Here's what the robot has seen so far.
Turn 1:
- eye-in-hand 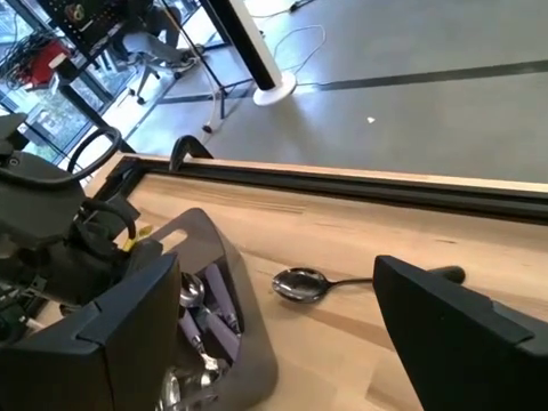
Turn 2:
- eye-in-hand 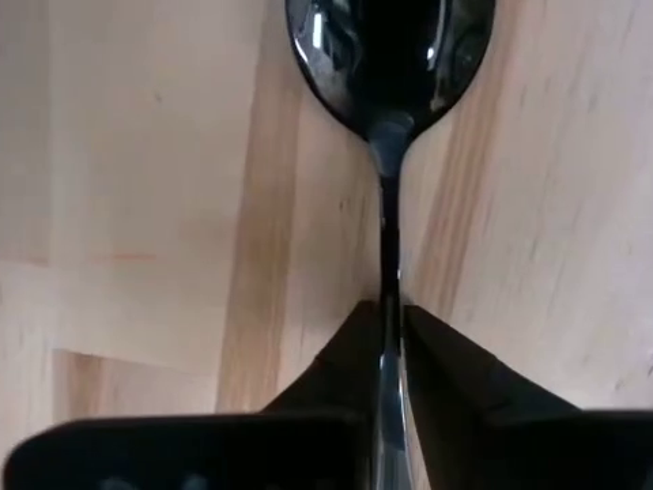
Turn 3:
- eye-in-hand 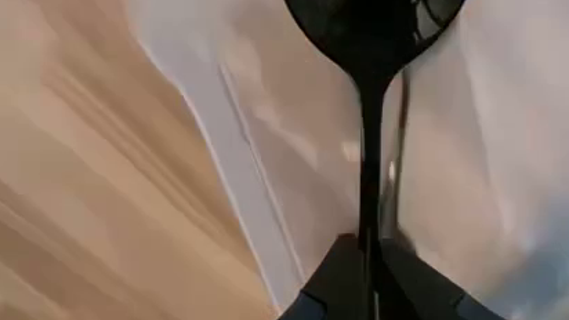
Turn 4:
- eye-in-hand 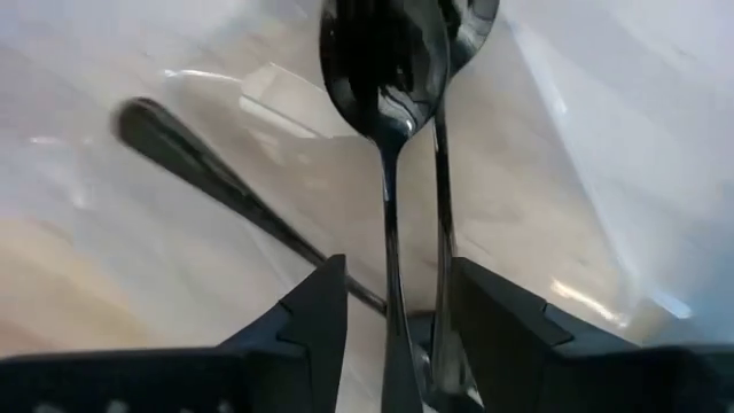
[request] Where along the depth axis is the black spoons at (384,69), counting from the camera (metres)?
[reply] 0.10
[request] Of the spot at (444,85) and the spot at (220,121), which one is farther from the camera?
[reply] spot at (220,121)
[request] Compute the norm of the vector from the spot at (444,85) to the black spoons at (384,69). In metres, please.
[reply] 0.02
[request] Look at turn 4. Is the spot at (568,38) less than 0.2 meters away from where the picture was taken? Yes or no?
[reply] yes
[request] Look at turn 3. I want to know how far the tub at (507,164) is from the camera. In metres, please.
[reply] 0.23
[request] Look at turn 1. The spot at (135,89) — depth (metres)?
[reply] 3.48
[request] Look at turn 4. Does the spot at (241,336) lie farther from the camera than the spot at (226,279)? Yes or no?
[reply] no
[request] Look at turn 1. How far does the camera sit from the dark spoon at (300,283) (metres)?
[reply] 0.37
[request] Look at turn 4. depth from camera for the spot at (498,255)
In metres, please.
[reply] 0.14
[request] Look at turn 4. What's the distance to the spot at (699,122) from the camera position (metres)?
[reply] 0.12
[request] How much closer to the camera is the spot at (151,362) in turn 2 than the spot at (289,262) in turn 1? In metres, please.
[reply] 0.30
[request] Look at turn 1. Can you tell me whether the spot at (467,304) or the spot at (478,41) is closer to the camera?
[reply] spot at (467,304)
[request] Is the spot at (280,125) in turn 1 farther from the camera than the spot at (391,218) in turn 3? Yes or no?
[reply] yes
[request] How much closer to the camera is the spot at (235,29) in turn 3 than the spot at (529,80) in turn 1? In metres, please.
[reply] 1.34
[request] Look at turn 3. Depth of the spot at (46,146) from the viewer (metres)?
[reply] 0.23
